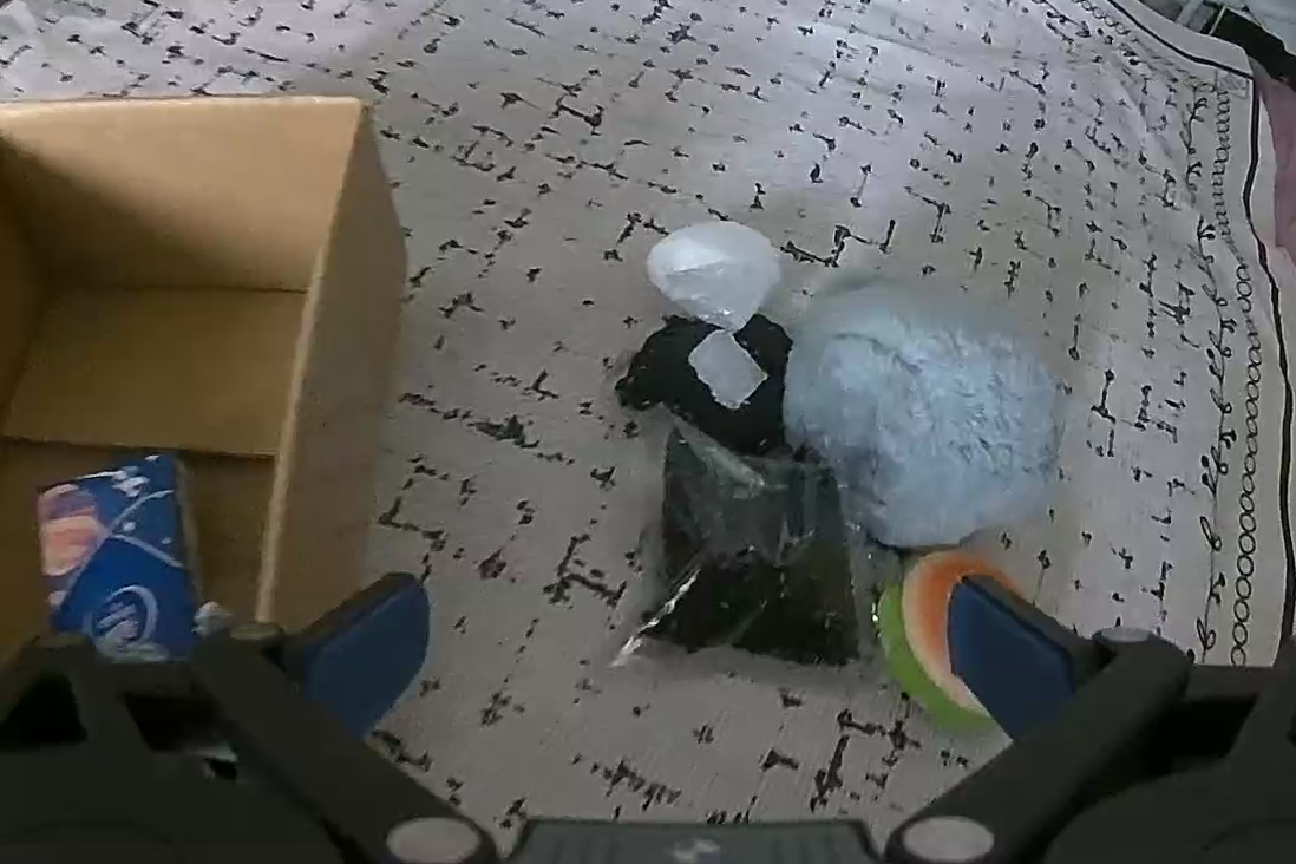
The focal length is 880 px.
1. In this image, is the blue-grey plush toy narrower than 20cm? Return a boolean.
true
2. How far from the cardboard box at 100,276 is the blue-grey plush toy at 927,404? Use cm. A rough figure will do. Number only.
29
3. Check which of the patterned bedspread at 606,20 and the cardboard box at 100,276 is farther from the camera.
patterned bedspread
